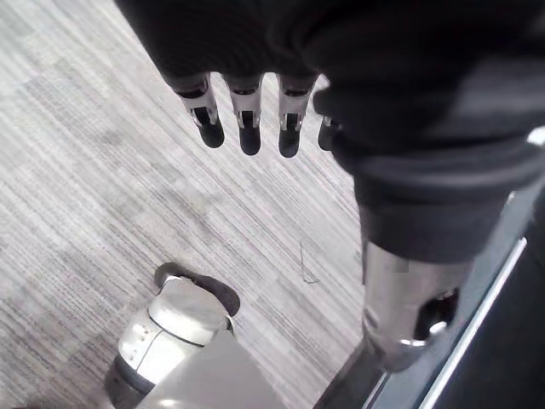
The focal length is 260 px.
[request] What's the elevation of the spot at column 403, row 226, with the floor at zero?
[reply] 54.0 cm
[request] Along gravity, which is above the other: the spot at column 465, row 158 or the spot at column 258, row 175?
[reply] the spot at column 465, row 158
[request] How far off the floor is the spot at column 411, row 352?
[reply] 51.3 cm
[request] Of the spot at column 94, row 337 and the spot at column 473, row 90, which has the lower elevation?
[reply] the spot at column 94, row 337
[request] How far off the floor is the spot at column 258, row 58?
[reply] 53.1 cm
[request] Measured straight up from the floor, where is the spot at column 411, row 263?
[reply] 53.5 cm
